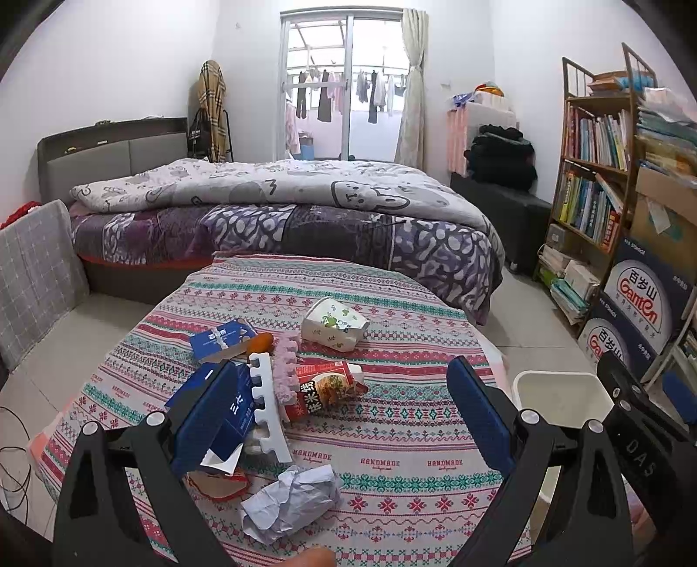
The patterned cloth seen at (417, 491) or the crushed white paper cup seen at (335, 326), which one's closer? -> The patterned cloth
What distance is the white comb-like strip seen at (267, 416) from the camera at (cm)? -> 23.3 cm
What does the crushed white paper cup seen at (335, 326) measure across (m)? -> 0.083 m
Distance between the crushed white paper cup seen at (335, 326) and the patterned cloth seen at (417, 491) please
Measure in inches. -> 9.4 in
